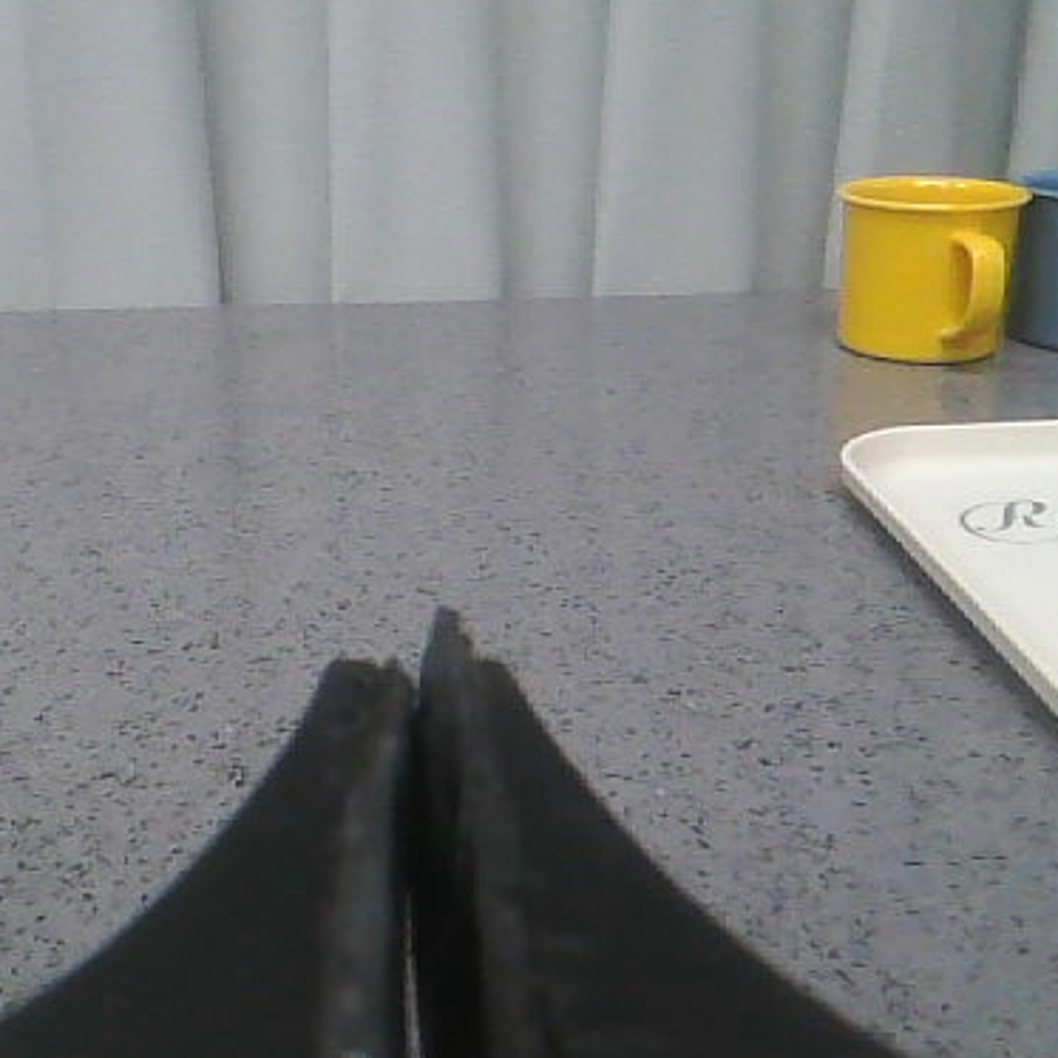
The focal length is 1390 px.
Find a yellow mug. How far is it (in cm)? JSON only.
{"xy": [926, 239], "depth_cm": 56.1}
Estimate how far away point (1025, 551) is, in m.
0.40
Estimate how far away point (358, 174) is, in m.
0.69
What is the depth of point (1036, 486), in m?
0.44
